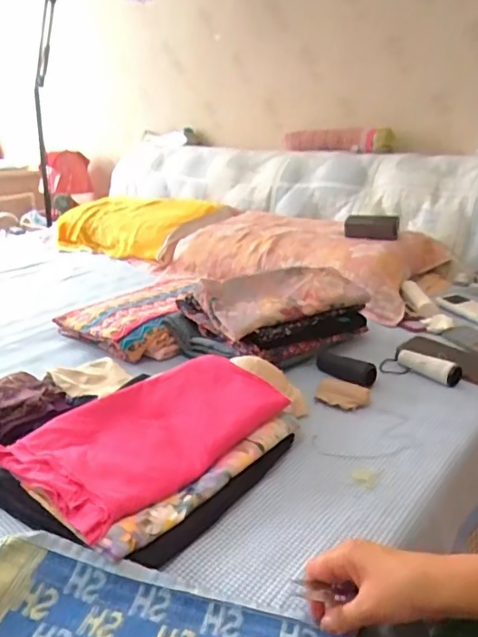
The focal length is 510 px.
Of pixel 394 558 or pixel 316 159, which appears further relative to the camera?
pixel 316 159

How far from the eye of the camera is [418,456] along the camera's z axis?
68.5 centimetres

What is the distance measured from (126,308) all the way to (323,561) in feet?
2.23

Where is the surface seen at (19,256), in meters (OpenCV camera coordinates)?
(-0.737, -0.208, 1.720)

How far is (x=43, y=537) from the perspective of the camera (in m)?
0.50

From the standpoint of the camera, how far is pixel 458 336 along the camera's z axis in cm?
102.0

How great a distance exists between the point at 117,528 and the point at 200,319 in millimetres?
475

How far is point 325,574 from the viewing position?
1.496ft

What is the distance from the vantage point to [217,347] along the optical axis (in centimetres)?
89.2

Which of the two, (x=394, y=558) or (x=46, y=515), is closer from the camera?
(x=394, y=558)

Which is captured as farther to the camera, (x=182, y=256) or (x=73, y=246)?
(x=73, y=246)

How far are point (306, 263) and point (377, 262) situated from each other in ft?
0.56

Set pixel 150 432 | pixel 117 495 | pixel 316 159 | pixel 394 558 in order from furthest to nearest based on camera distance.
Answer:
pixel 316 159 > pixel 150 432 > pixel 117 495 > pixel 394 558

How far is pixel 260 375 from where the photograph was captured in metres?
0.73

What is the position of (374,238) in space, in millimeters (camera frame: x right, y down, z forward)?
(325, -193, 1231)

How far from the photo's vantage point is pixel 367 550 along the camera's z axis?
43.9 cm

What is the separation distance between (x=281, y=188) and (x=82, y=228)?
26.16 inches

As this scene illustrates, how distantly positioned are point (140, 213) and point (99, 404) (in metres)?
1.09

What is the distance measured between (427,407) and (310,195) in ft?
3.08

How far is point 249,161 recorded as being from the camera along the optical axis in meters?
1.71

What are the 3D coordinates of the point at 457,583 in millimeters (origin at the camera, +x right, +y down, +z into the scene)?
(173, 209, 405)

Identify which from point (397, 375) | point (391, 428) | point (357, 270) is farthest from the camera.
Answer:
point (357, 270)

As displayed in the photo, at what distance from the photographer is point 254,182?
164.8cm
